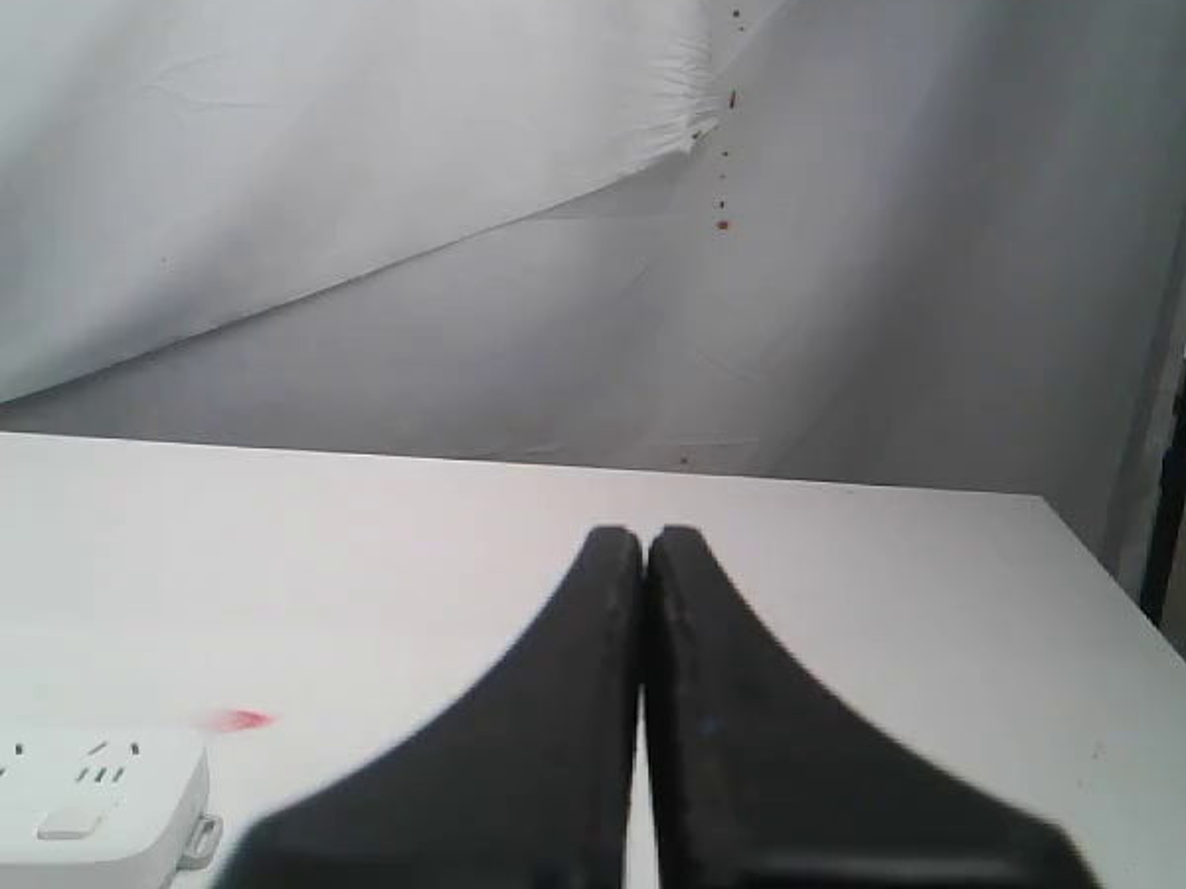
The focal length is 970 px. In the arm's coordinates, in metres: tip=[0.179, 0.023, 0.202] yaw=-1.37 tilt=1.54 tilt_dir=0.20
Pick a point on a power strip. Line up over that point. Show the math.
Power strip: pixel (103, 808)
Spot straight below the gripper: below the image
Offset right in the image ≈ -0.172 m
Offset up in the image ≈ 0.167 m
Image right, in the arm's axes = (cos(yaw), sin(yaw)) = (cos(-1.37), sin(-1.37)) = (0.199, -0.980)
Image up, in the arm's axes = (-sin(yaw), cos(yaw)) = (0.980, 0.199)
Move = offset right × image right + offset up × image up = -0.172 × (0.199, -0.980) + 0.167 × (0.980, 0.199) = (0.129, 0.202) m
Target = tip + move = (0.179, 0.023) + (0.129, 0.202) = (0.308, 0.225) m
Distance to move = √(0.129² + 0.202²) = 0.240 m
Lined up already (within 0.02 m)? 0.240 ≥ 0.02, so no
